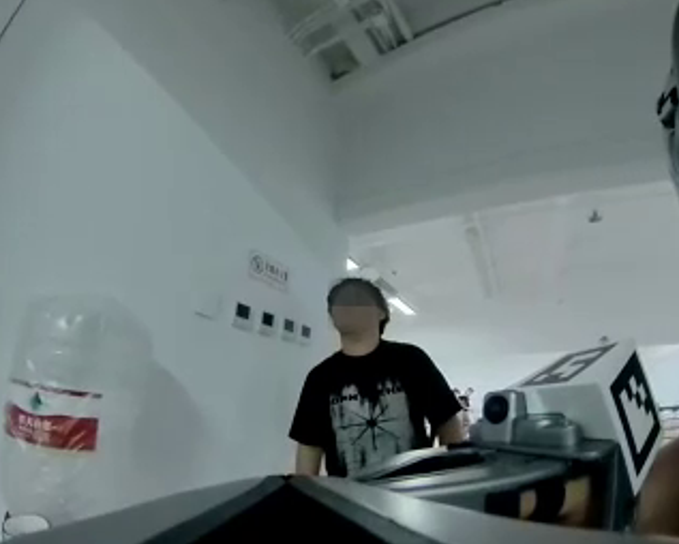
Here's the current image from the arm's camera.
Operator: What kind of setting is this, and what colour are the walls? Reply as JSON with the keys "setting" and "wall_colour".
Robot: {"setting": "indoor room", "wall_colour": "white"}
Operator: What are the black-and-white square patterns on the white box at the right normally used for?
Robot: They are normally used as markers that help a camera work out position and orientation.
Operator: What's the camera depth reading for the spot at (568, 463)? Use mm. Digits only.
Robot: 127
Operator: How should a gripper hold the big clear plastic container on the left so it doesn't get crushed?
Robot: Gently, with light, even pressure
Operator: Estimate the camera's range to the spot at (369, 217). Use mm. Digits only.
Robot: 1822
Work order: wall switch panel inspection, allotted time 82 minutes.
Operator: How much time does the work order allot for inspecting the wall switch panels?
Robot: 82 minutes
